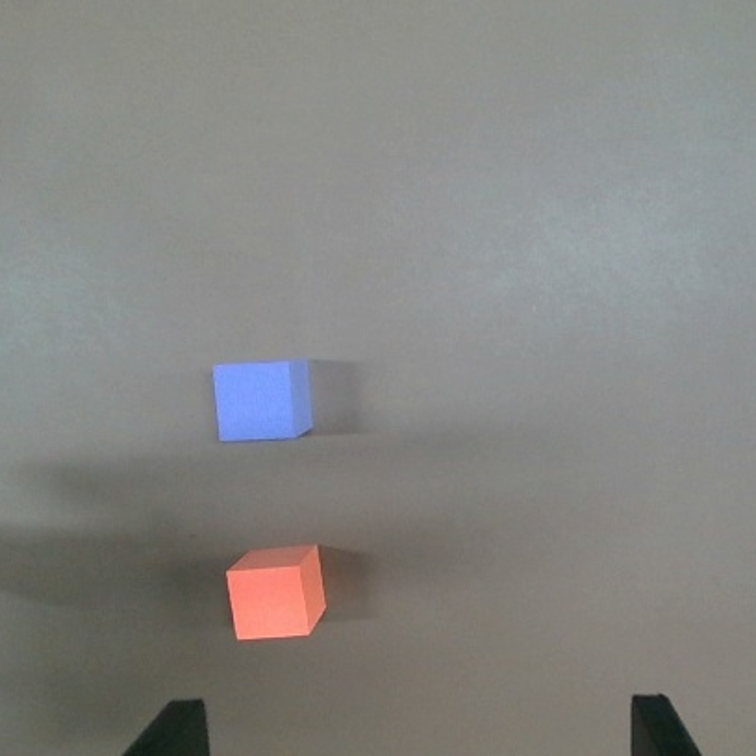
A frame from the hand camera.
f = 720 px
If I want the jaws centered on the small light sky-blue matte cube seen at (264, 397) vertically in the wrist view, how far up or down do I go in meters?
Up by 0.053 m.
To grab the small light sky-blue matte cube seen at (264, 397), do I steer left or right?
Left.
Tell me the sideways distance I'd have to cover to line up with the orange block. Use meters.
Left by 0.142 m.
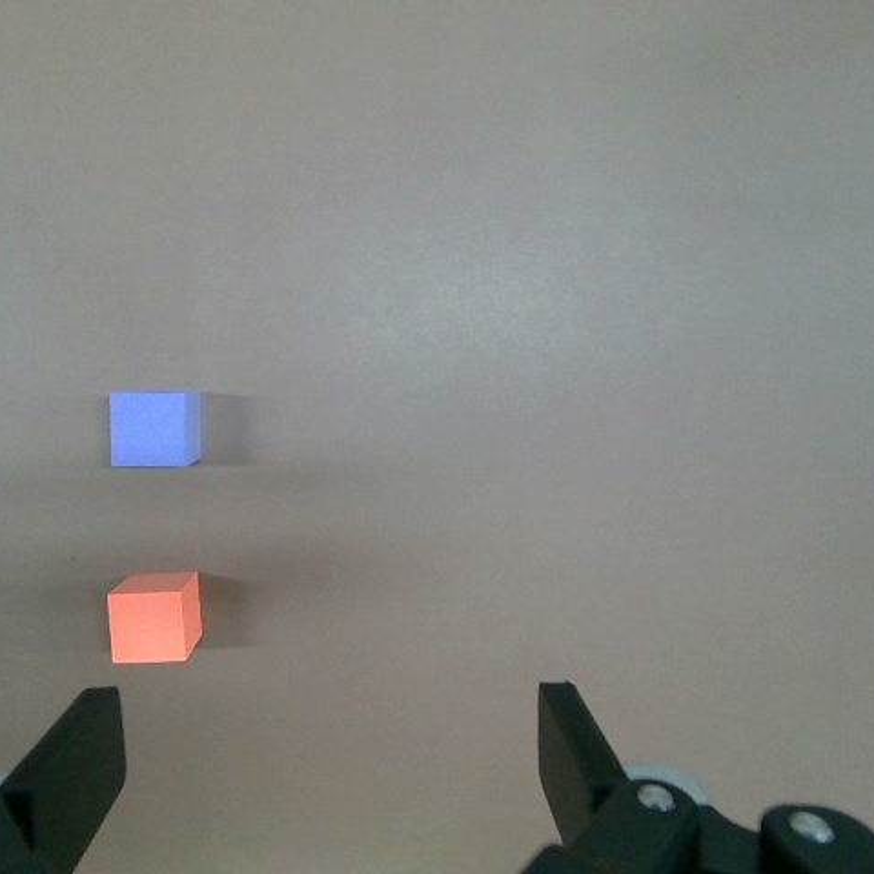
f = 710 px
If I want the jaws centered on the small light sky-blue matte cube vertically in the wrist view, how far up or down do I go in meters?
Up by 0.027 m.
To grab the small light sky-blue matte cube, do I steer left or right?
Left.
